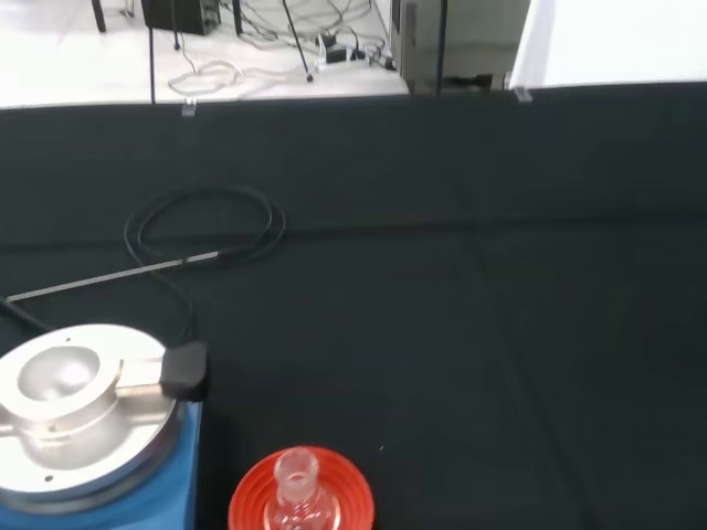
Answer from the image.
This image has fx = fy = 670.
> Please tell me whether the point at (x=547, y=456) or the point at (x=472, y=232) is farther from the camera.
Between the point at (x=547, y=456) and the point at (x=472, y=232), the object deeper in the scene is the point at (x=472, y=232).
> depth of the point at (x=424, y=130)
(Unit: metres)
The camera sees the point at (x=424, y=130) at a depth of 0.929 metres.
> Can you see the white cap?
no
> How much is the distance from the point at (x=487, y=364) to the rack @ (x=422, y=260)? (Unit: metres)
The camera can't see the rack from here.
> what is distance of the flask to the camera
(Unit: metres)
From the viewpoint of this photo, the flask is 0.421 metres away.
